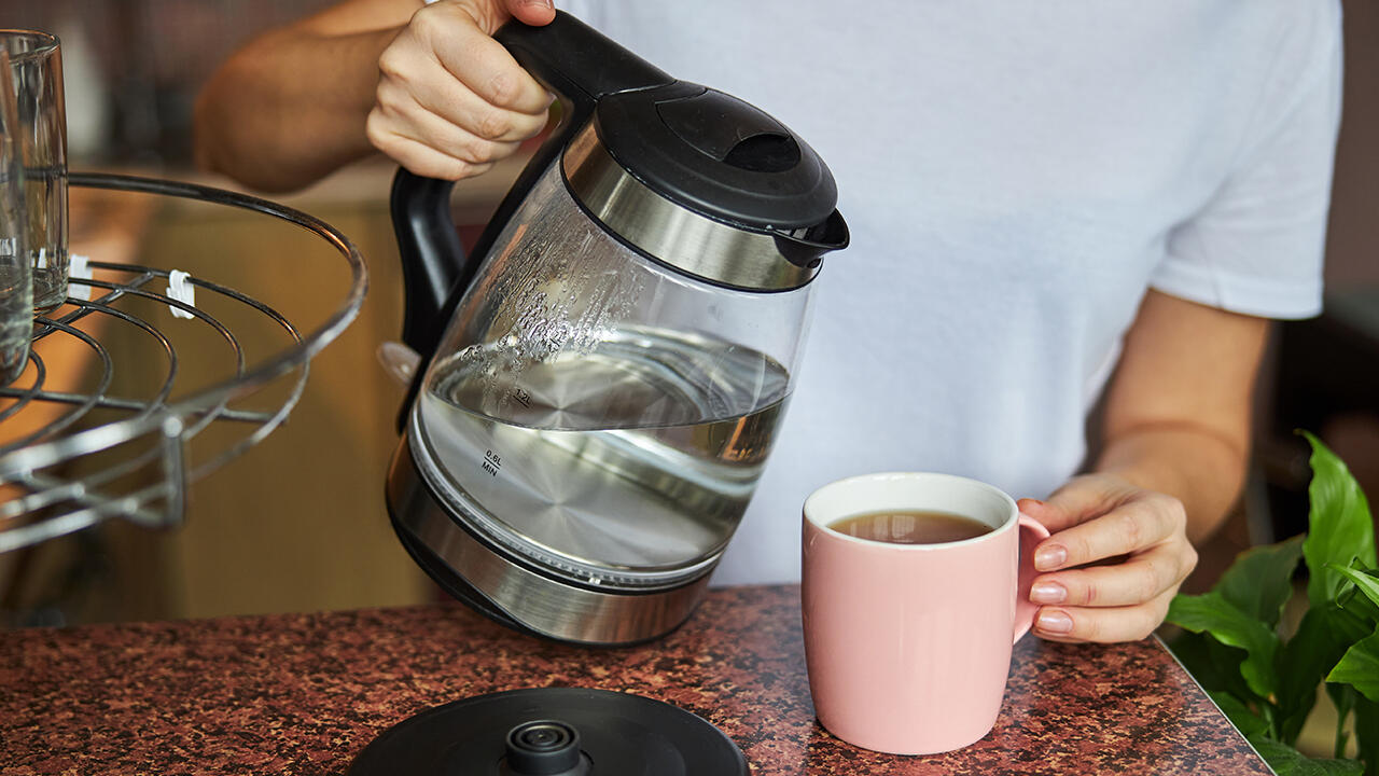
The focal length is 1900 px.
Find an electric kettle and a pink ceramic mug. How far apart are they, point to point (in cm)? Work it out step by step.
Electric kettle: pixel (607, 344), depth ≈ 73.7 cm
Pink ceramic mug: pixel (914, 614), depth ≈ 68.5 cm
Offset in the image plane ≈ 15.0 cm
Depth offset = 73.7 - 68.5 = 5.2 cm
Distance = sqrt(offset in the image plane^2 + depth offset^2) = sqrt(15.0^2 + 5.2^2) = 15.9 cm
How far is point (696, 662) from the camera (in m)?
0.777
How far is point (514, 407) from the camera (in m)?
0.729
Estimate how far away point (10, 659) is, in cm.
78.2
